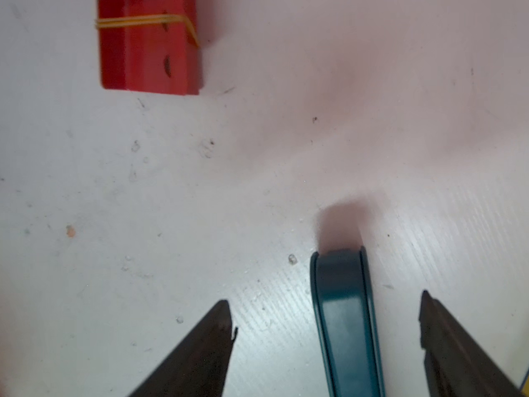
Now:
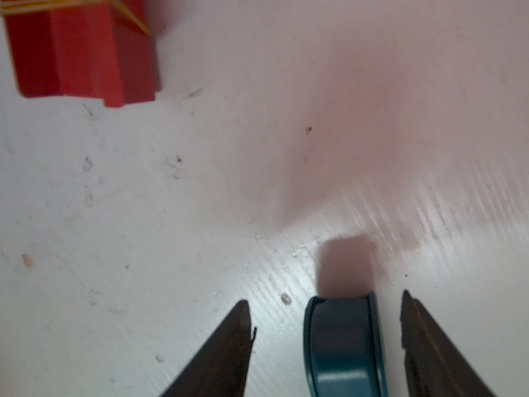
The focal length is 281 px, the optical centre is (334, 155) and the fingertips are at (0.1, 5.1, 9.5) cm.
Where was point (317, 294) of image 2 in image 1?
[318, 250]
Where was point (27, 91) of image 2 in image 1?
[106, 84]
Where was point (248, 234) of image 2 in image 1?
[264, 203]
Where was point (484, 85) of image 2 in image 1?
[440, 88]
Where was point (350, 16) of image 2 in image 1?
[346, 37]
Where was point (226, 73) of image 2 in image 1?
[254, 76]
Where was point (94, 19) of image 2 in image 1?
[170, 33]
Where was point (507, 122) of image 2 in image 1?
[457, 115]
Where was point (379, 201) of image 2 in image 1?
[367, 175]
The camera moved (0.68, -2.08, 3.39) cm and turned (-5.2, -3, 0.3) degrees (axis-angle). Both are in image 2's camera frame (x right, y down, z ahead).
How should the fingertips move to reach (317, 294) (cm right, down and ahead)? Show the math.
In image 1: (318, 250)
Lens distortion: small
Without the rotation = (318, 250) rotated by (5.2, 3, -0.3) degrees = (333, 222)
Parallax in y = 222 − 294 = -72 px
Pixels from centre = 222 − 155 = 67 px
Depth = (focal length × move down − pixels from centre × move ahead) ÷ parallax = (281 × (-2.08) − 67 × 3.39) ÷ (-72) = (-584.48 − 227.13) ÷ (-72) = -811.61 ÷ (-72) = 11.3 cm
Right of the camera ≈ -0.7 cm
Down from the camera ≈ 5.2 cm
From the fingertips = (right, down, depth) − fingertips = (-0.7, 5.2, 11.3) − (0.1, 5.1, 9.5) = (-0.8, 0.1, 1.8) cm
Between the fingers? no
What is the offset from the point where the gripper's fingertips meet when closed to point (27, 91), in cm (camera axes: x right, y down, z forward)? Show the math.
In image 1: (106, 84)
Lens distortion: small
Without the rotation = (106, 84) rotated by (5.2, 3, -0.3) degrees = (123, 61)
Parallax in x = 123 − 27 = 96 px
Pixels from centre = 123 − 334 = -211 px
Depth = (focal length × move right − pixels from centre × move ahead) ÷ parallax = (281 × 0.68 − (-211) × 3.39) ÷ 96 = (191.08 − (-715.29)) ÷ 96 = 906.37 ÷ 96 = 9.4 cm
Right of the camera = (x − centre x) × depth ÷ focal length = (27 − 334) × 9.4 ÷ 281 = -10.3 cm
Down from the camera = (y − centre y) × depth ÷ focal length = (91 − 155) × 9.4 ÷ 281 = -2.1 cm
From the fingertips = (right, down, depth) − fingertips = (-10.3, -2.1, 9.4) − (0.1, 5.1, 9.5) = (-10.4, -7.2, -0.1) cm
Between the fingers? no
